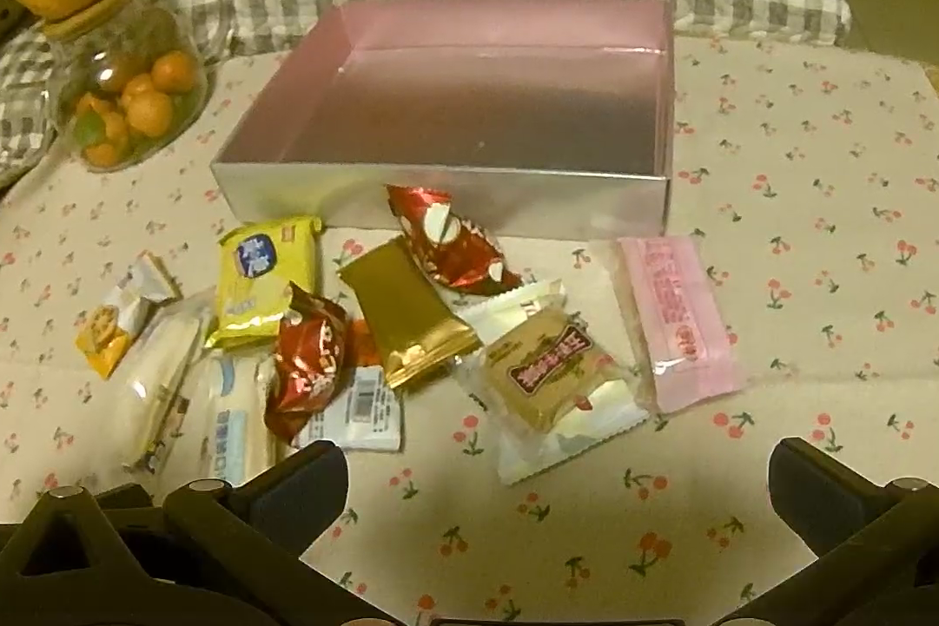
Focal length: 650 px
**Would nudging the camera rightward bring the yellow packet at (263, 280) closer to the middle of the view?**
No.

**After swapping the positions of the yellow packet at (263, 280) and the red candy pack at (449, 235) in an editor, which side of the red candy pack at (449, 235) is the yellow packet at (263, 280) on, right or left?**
Right.

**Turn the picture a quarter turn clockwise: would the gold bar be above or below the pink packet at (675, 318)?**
Above.

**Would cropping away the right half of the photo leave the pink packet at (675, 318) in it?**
No.

